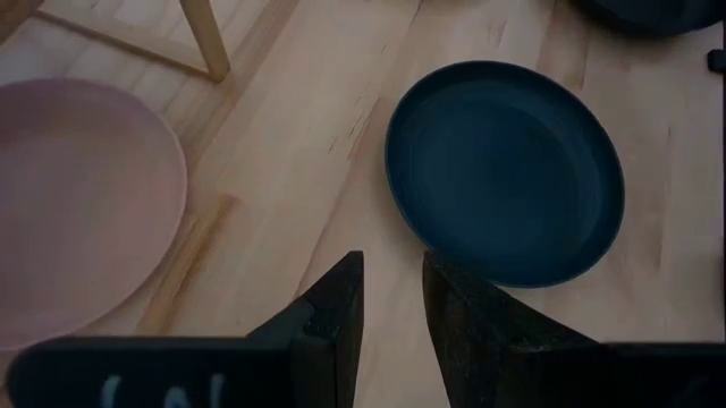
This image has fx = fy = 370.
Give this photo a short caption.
Robot gripper above a wooden table
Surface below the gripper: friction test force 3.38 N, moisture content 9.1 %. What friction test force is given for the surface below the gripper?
The friction test force is 3.38 N.
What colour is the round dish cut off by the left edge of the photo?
Pale pink
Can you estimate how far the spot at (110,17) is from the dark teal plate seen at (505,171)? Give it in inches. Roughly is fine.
15 in.
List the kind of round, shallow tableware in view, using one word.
Plates
